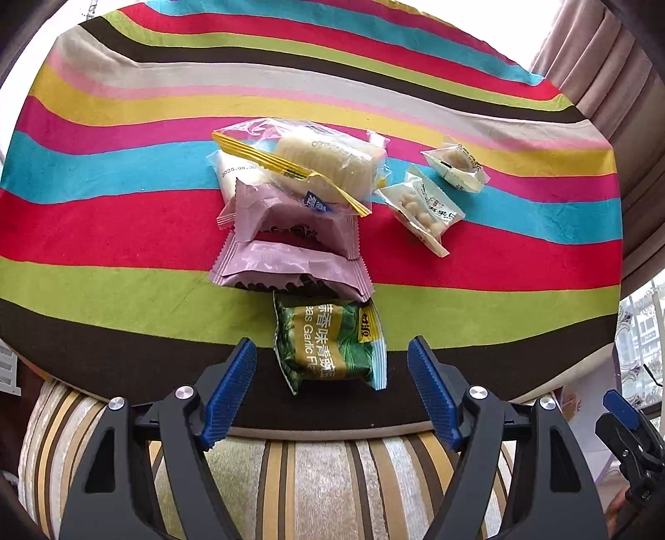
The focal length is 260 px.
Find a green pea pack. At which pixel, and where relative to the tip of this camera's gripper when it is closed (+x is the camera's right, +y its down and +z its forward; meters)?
(328, 345), offset (-0.002, -0.001, -0.007)

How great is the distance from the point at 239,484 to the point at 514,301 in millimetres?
237

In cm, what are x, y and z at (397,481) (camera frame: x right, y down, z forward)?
(3.2, 10.4, 9.5)

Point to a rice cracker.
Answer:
[320,162]

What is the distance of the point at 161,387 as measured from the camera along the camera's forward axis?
10.9cm

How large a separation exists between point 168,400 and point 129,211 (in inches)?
6.45

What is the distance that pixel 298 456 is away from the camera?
0.106 meters

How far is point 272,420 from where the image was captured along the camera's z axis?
115 millimetres

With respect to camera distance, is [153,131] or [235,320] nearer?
[235,320]

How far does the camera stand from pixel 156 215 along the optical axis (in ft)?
0.497

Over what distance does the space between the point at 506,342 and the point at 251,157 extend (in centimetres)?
21.5

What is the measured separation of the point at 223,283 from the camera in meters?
0.117

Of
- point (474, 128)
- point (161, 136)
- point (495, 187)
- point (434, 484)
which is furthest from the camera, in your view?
point (474, 128)

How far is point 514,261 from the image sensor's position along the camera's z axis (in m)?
0.204

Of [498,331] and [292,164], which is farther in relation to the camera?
[498,331]

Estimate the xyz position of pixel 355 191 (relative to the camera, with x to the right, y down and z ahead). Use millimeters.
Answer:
(11, -41, 120)

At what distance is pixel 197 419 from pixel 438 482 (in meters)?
0.120

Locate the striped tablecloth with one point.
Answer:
(125, 233)

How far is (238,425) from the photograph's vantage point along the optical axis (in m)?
0.111

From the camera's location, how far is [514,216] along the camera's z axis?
0.237 m
